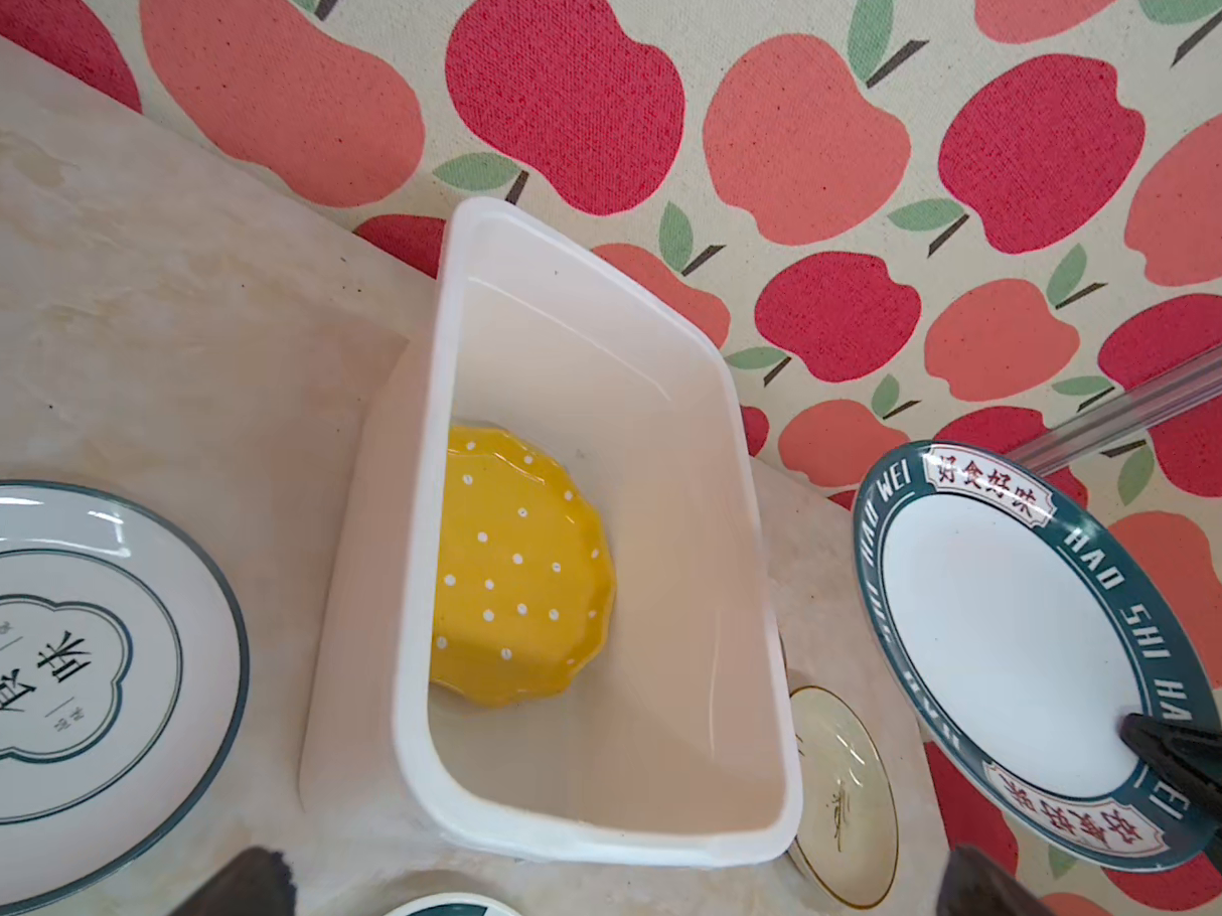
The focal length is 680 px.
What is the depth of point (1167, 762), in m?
0.272
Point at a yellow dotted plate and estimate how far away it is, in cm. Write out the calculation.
Pixel: (516, 582)
Endpoints: (516, 703), (537, 449)
Span in the image = √((537 - 516)² + (703 - 449)²) = 255 px
Real span ≈ 18.1 cm
Depth = focal length · real span / span in the image = 680 · 18.1 / 255 = 48.3 cm
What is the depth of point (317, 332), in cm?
50.0
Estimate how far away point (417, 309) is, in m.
0.575
